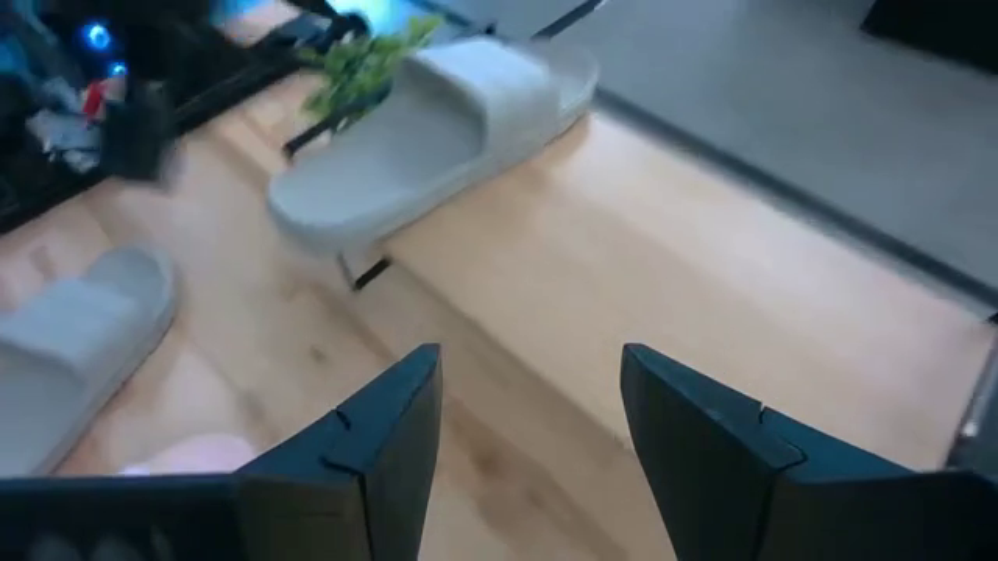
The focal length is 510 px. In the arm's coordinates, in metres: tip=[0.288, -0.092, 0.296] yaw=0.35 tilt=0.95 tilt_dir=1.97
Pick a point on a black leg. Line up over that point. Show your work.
Black leg: at (367, 273)
Spot straight below the gripper: (540, 508)
Error right in the image ≈ -0.159 m
Error up in the image ≈ 0.239 m
Image right, in the arm's axes = (cos(yaw), sin(yaw)) = (cos(0.35), sin(0.35)) = (0.939, 0.343)
Image up, in the arm's axes = (-sin(yaw), cos(yaw)) = (-0.343, 0.939)
Move = error right · image right + error up · image up = -0.159 · (0.939, 0.343) + 0.239 · (-0.343, 0.939) = (-0.231, 0.170) m
New position = tip + move = (0.288, -0.092) + (-0.231, 0.170) = (0.057, 0.078) m
Length of the move = √((-0.231)² + 0.170²) = 0.287 m
Lined up before the move (within 0.02 m)? 0.287 ≥ 0.02, so no
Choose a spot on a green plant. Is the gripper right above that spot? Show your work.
Green plant: at (367, 56)
Spot straight below the gripper: (540, 508)
Error right in the image ≈ -0.141 m
Error up in the image ≈ 0.379 m
Image right, in the arm's axes = (cos(yaw), sin(yaw)) = (cos(0.35), sin(0.35)) = (0.939, 0.343)
Image up, in the arm's axes = (-sin(yaw), cos(yaw)) = (-0.343, 0.939)
Move = error right · image right + error up · image up = -0.141 · (0.939, 0.343) + 0.379 · (-0.343, 0.939) = (-0.262, 0.308) m
New position = tip + move = (0.288, -0.092) + (-0.262, 0.308) = (0.026, 0.216) m
Length of the move = √((-0.262)² + 0.308²) = 0.404 m
Lined up (within 0.02 m)? 0.404 ≥ 0.02, so no
